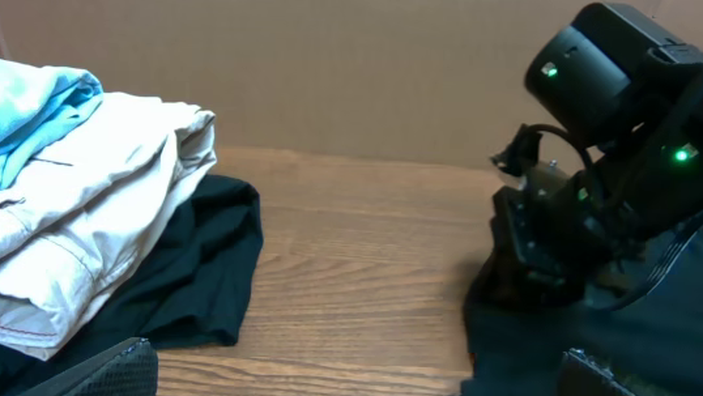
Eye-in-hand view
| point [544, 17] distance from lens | 53.3 centimetres |
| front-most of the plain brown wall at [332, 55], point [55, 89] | Point [55, 89] |
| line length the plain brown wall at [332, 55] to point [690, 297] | 48.0 centimetres |
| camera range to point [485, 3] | 52.8 centimetres |
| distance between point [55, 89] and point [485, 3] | 46.6 centimetres |
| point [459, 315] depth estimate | 35.0 centimetres |
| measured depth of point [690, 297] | 39.2 centimetres |
